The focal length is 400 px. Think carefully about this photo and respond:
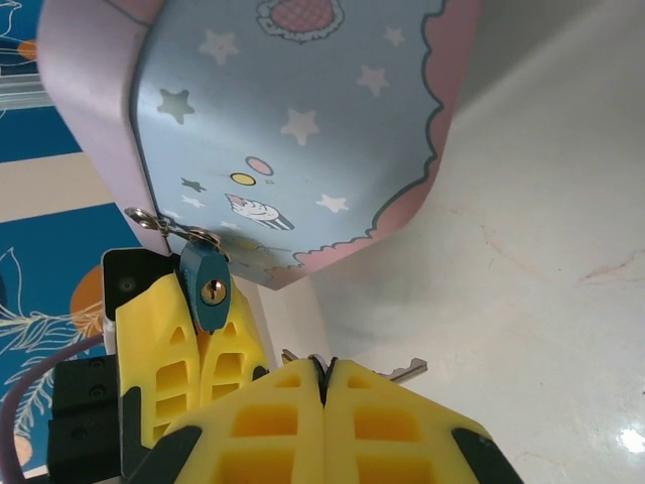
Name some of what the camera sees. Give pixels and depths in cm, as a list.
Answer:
- key (406, 371): 25.0 cm

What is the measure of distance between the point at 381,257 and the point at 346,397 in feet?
0.589

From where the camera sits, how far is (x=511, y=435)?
17.3 centimetres

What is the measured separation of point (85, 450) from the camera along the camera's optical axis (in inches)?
6.22

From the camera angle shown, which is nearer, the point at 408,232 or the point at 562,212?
the point at 562,212

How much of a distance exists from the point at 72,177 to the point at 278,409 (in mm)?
805

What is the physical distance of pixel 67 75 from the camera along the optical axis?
6.7 cm

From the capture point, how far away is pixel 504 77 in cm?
13.6

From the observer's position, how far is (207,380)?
0.139m

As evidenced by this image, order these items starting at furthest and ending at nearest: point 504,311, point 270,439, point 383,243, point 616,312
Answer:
point 383,243
point 504,311
point 616,312
point 270,439

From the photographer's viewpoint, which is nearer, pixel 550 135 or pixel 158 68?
pixel 158 68

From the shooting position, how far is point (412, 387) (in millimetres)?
249

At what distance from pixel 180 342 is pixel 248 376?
3.0 cm

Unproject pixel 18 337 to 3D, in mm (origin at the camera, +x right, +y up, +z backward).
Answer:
(-505, -159, -655)

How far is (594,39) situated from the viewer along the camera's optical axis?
0.107 metres

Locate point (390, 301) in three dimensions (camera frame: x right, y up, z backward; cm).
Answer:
(4.4, -3.8, -25.2)

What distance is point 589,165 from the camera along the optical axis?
4.56 inches
